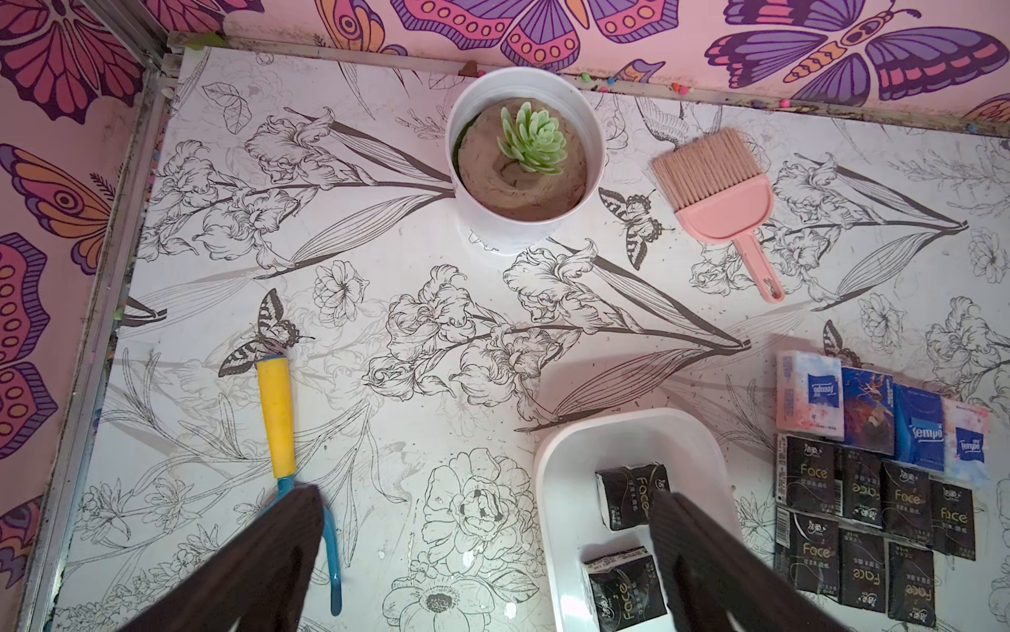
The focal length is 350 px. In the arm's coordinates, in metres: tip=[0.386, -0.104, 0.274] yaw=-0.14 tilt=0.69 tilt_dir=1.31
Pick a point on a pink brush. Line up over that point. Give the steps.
Pink brush: pixel (717, 187)
Going straight down, the gripper lands at: (467, 426)
Error right in the picture ≈ 0.286 m
Error up in the picture ≈ 0.245 m
Picture right, in the arm's axes = (cos(yaw), sin(yaw)) = (cos(-0.14), sin(-0.14)) = (0.990, -0.140)
Picture up, in the arm's axes = (-sin(yaw), cos(yaw)) = (0.140, 0.990)
Move = error right * picture right + error up * picture up = 0.286 * (0.990, -0.140) + 0.245 * (0.140, 0.990) = (0.317, 0.203) m
Target = tip + move = (0.386, -0.104) + (0.317, 0.203) = (0.703, 0.099) m
Length of the move = sqrt(0.317^2 + 0.203^2) = 0.376 m
Lined up before the move (within 0.02 m)? 0.376 >= 0.02, so no
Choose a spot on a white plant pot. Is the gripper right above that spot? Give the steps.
White plant pot: pixel (513, 80)
Going straight down, the gripper lands at: (467, 426)
Error right in the picture ≈ 0.034 m
Error up in the picture ≈ 0.270 m
Picture right, in the arm's axes = (cos(yaw), sin(yaw)) = (cos(-0.14), sin(-0.14)) = (0.990, -0.140)
Picture up, in the arm's axes = (-sin(yaw), cos(yaw)) = (0.140, 0.990)
Move = error right * picture right + error up * picture up = 0.034 * (0.990, -0.140) + 0.270 * (0.140, 0.990) = (0.071, 0.263) m
Target = tip + move = (0.386, -0.104) + (0.071, 0.263) = (0.457, 0.159) m
Length of the move = sqrt(0.071^2 + 0.263^2) = 0.272 m
Lined up (within 0.02 m)? 0.272 >= 0.02, so no
